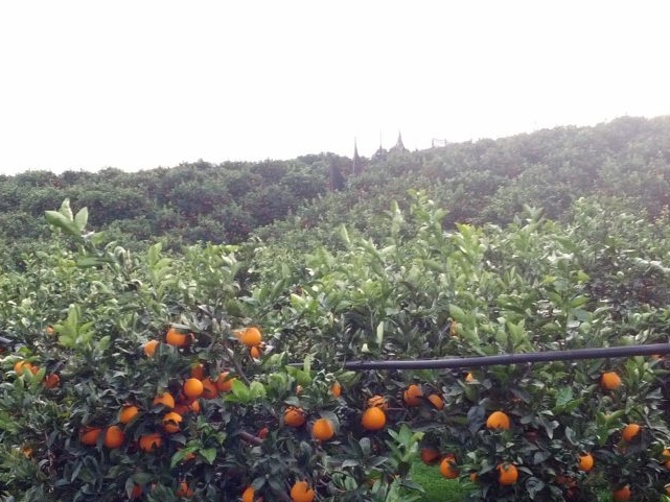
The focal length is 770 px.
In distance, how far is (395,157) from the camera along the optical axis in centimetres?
1677

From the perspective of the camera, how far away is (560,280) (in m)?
2.71

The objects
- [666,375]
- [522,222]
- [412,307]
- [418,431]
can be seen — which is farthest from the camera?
[522,222]

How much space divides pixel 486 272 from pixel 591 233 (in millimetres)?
2346

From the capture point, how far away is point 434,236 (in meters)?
3.25

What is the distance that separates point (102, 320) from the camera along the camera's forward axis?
2.68m

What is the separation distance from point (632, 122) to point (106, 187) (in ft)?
33.8

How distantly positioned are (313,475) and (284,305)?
85 centimetres

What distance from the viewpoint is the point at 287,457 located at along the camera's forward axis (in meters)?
2.35

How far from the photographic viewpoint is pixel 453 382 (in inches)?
102

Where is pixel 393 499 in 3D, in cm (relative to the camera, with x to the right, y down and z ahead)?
(16, 70, 213)

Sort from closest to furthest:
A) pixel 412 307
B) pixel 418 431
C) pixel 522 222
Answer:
pixel 418 431 < pixel 412 307 < pixel 522 222

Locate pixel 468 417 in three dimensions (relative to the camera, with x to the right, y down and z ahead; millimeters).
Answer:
(424, 533, 2438)

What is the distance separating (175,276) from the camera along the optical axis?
2.69 metres

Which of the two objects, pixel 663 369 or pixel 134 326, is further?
pixel 663 369

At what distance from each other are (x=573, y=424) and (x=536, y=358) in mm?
606

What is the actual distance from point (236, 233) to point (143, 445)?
12636 millimetres

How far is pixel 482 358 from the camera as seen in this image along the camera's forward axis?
218cm

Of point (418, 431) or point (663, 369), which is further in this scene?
point (663, 369)

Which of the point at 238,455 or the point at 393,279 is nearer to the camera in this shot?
the point at 238,455

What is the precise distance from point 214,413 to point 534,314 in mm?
1207

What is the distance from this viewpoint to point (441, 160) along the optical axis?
15283mm

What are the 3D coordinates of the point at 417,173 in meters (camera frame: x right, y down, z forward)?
(1.57, -1.47, 14.92)
